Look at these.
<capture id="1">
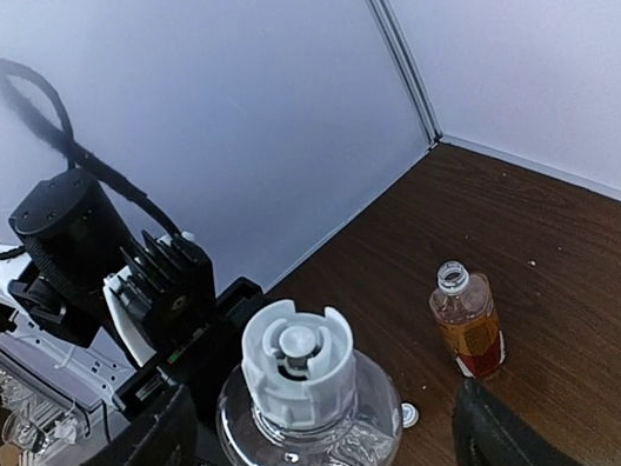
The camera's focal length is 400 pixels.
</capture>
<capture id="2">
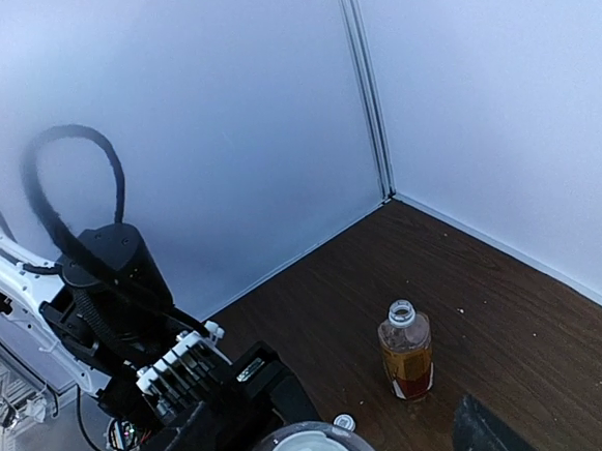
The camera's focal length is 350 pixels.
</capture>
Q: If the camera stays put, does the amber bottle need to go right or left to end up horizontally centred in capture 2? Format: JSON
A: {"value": "left"}
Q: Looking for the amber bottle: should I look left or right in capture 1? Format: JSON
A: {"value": "right"}
